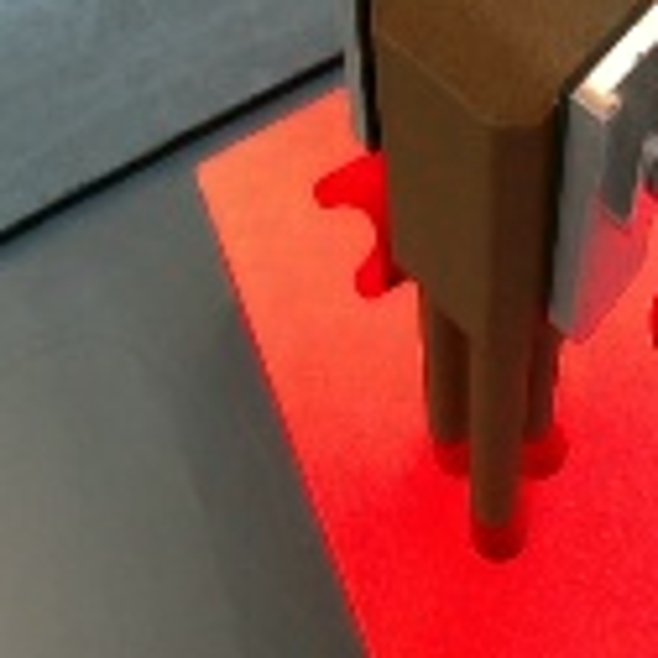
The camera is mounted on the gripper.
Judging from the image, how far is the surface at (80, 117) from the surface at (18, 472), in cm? I get 10.9cm.
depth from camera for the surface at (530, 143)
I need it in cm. Its depth is about 11.2cm.
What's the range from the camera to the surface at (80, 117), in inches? Depth: 13.2in.
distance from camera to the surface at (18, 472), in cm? Approximately 28.7cm.
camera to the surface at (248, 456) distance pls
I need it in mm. Somewhere near 275mm.
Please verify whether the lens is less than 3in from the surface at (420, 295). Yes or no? no
